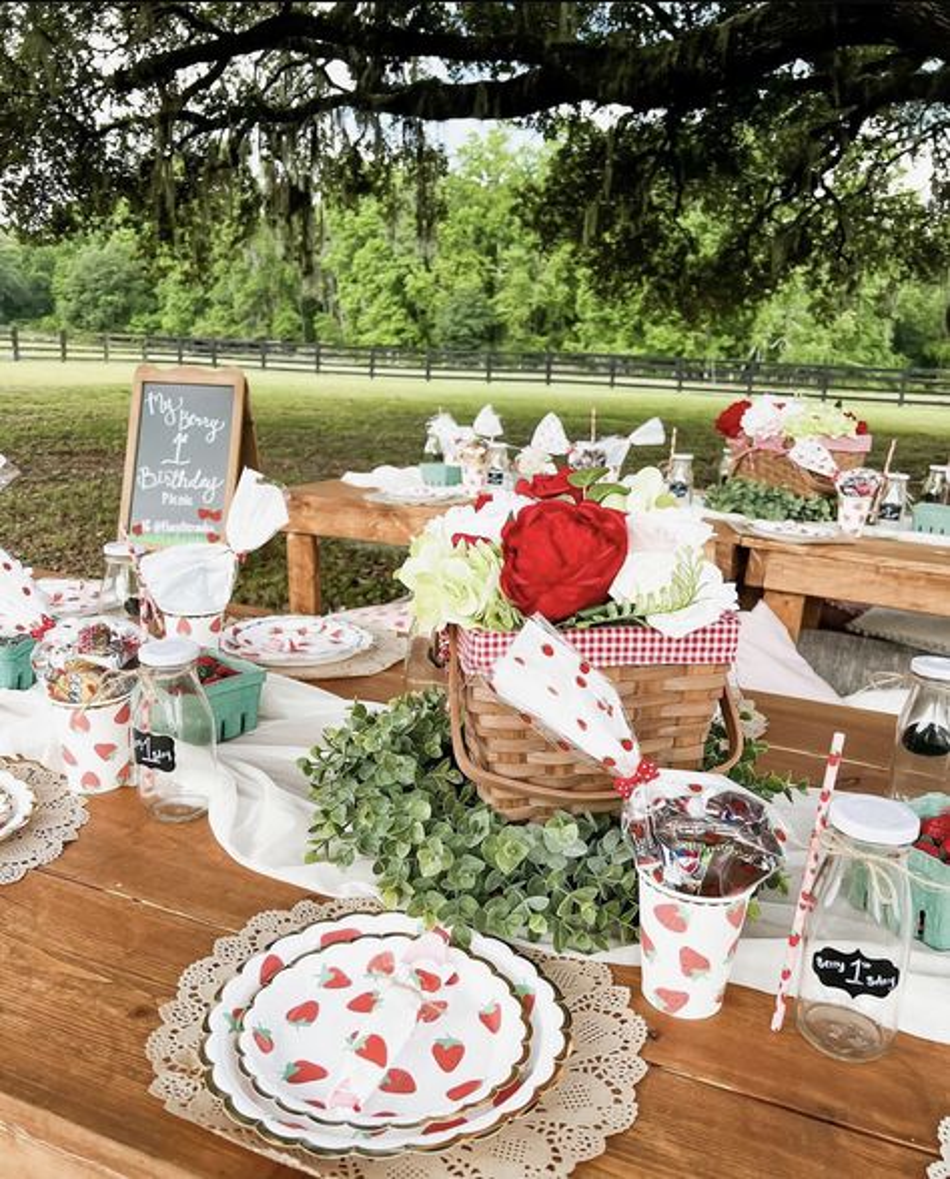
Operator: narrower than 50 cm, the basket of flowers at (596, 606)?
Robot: Yes.
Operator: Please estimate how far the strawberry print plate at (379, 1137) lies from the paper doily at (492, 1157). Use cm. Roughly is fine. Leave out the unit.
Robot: 7
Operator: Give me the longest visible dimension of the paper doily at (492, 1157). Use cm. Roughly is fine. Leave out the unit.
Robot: 33
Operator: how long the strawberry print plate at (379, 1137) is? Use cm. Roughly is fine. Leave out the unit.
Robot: 24
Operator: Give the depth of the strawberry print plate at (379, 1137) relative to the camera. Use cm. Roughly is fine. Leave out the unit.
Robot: 94
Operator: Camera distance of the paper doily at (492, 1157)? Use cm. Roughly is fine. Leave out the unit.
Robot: 93
